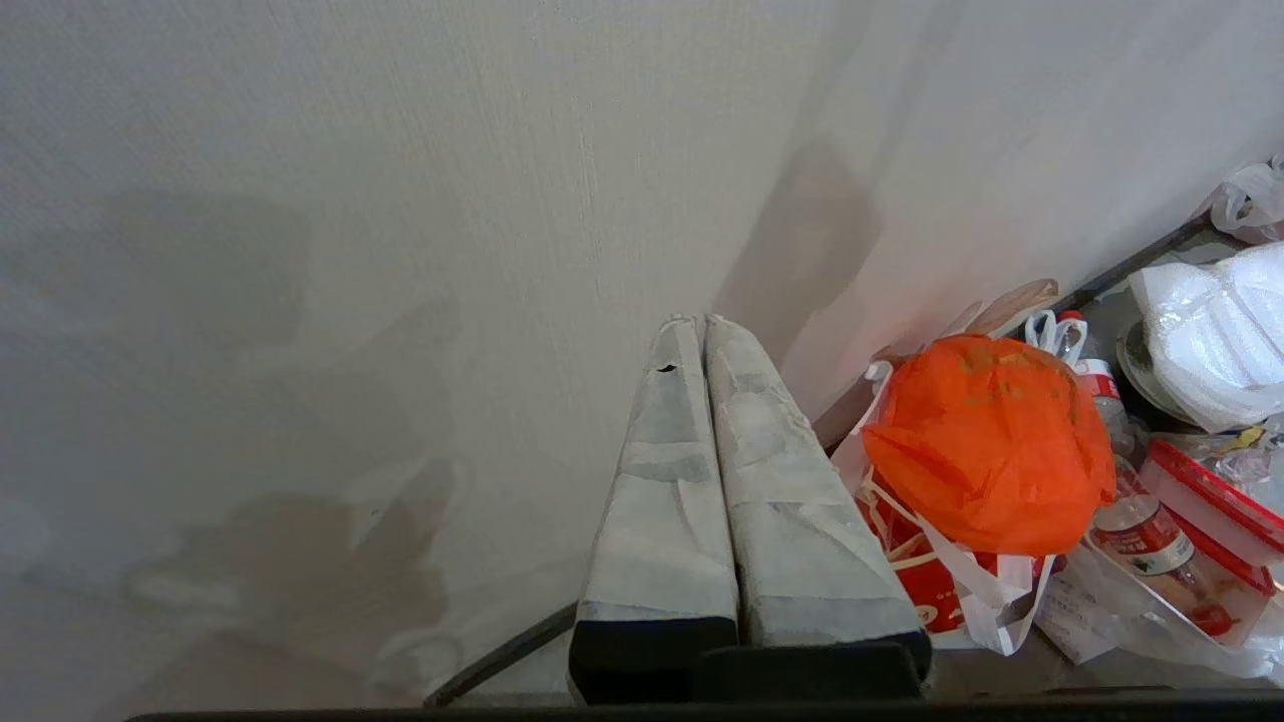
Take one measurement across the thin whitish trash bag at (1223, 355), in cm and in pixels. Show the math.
Physical size ≈ 19.5 cm
Opposite edges: (1207, 267), (1237, 426)
Apparent size = √((1237 − 1207)² + (426 − 267)²) = 162 px
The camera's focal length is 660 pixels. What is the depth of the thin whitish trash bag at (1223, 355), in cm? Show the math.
Distance from the camera = focal length × physical size / apparent size = 660 × 19.5 / 162 = 79.4 cm
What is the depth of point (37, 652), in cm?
30.7
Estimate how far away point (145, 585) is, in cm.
30.8
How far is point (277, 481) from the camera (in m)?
0.301
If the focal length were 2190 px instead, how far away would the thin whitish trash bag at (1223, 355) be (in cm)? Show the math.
Distance from the camera = focal length × physical size / apparent size = 2190 × 19.5 / 162 = 263.6 cm
